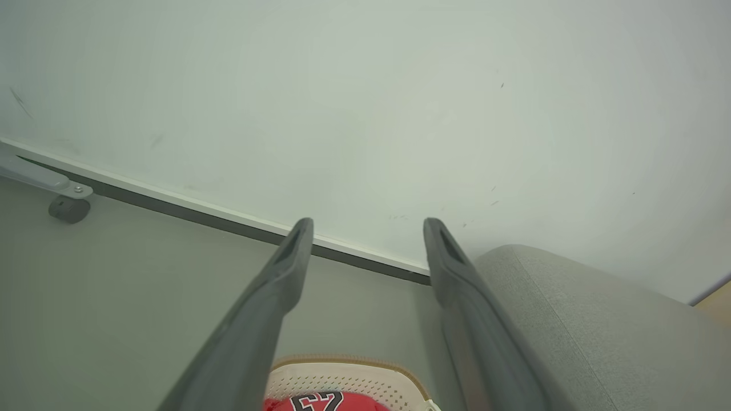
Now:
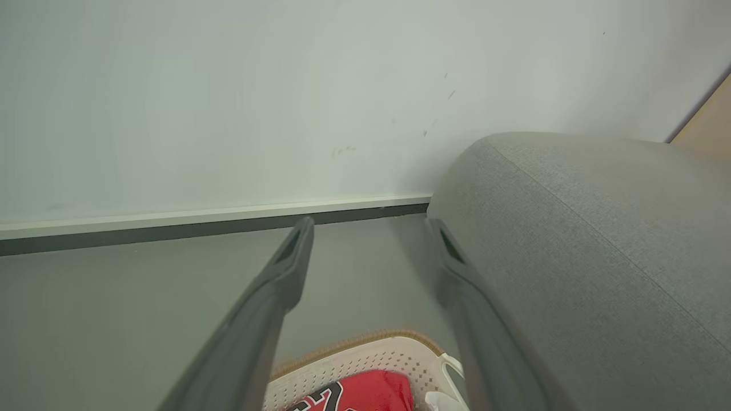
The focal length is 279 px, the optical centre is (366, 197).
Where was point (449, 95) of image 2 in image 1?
[491, 203]
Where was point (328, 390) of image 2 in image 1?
[332, 394]
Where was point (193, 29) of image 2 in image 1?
[336, 115]
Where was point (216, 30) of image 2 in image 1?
[349, 119]
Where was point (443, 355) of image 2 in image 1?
[429, 400]
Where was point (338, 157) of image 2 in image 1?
[391, 221]
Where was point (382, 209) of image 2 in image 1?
[410, 274]
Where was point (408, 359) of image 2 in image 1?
[399, 398]
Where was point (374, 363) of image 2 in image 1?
[372, 390]
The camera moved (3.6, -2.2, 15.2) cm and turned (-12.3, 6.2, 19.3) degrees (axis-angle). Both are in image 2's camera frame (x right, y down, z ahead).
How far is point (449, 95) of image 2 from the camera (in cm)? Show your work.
Match in image 1: (491, 203)
Lens distortion: small
Corrected for the turn = (491, 203) rotated by (12.3, -6.2, -19.3) degrees = (445, 108)
Parallax in y = 108 - 95 = 13 px
Pixels from centre = 108 - 197 = -89 px
Depth = (focal length * move down - pixels from centre * move ahead) / parallax = (279 * (-2.2) - (-89) * 15.2) / 13 = (-613.8 - (-1352.8)) / 13 = 739 / 13 = 56.8 cm
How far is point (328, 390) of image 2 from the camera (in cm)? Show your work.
Match in image 1: (332, 394)
Lens distortion: small
Corrected for the turn = (332, 394) rotated by (12.3, -6.2, -19.3) degrees = (358, 322)
Parallax in y = 322 - 390 = -68 px
Pixels from centre = 322 - 197 = 125 px
Depth = (focal length * move down - pixels from centre * move ahead) / parallax = (279 * (-2.2) - 125 * 15.2) / (-68) = (-613.8 - 1900) / (-68) = -2513.8 / (-68) = 37.0 cm
